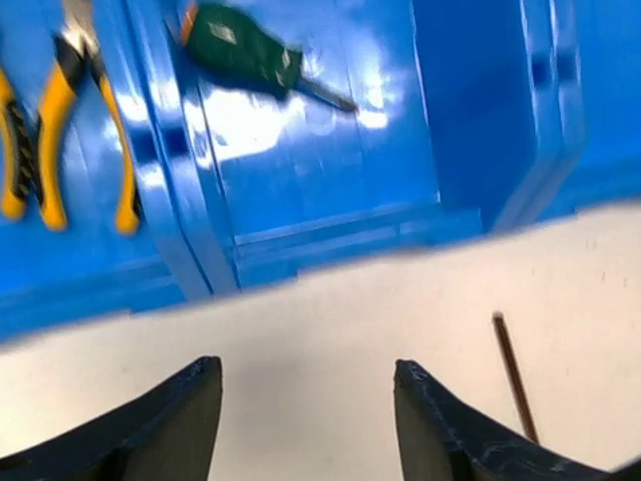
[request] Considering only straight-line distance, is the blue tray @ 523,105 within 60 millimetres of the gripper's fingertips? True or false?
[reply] False
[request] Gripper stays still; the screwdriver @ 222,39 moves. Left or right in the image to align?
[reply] right
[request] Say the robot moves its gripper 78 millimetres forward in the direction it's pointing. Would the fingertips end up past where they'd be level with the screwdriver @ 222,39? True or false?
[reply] False
